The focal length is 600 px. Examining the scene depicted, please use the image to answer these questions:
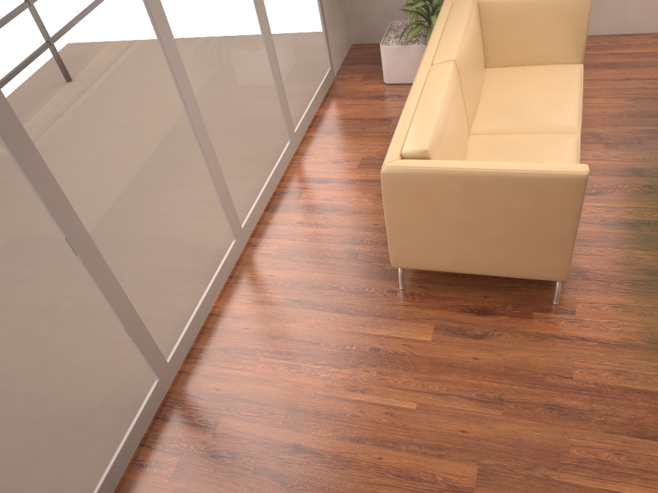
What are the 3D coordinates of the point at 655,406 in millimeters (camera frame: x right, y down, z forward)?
(1383, 679, 2502)

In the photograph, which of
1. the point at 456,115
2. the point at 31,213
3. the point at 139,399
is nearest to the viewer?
the point at 31,213

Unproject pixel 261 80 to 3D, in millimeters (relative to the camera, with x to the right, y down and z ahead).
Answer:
(-417, -1019, 3782)

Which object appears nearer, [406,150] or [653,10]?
[406,150]

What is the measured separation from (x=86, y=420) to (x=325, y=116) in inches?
118

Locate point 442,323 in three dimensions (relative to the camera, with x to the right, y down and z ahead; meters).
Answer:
(0.58, 0.39, 3.01)

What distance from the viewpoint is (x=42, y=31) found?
83.8 inches

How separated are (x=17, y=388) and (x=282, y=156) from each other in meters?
2.49

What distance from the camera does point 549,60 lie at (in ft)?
12.7

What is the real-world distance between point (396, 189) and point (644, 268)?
4.52ft

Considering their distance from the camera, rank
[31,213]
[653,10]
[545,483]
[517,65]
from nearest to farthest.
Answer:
[31,213] < [545,483] < [517,65] < [653,10]

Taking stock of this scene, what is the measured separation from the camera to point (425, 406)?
268 centimetres

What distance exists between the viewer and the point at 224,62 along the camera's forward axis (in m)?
3.33

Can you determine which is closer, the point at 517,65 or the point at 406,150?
the point at 406,150

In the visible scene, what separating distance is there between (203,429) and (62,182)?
1.30m

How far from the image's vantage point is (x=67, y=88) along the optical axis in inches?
88.4

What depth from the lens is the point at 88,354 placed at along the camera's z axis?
2.41 metres

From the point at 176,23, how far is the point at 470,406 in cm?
223

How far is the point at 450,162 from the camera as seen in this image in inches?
104

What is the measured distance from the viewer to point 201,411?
9.37 feet

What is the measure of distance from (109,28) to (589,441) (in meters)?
2.57

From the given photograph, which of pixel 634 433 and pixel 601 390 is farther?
pixel 601 390

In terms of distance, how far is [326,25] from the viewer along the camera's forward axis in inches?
190
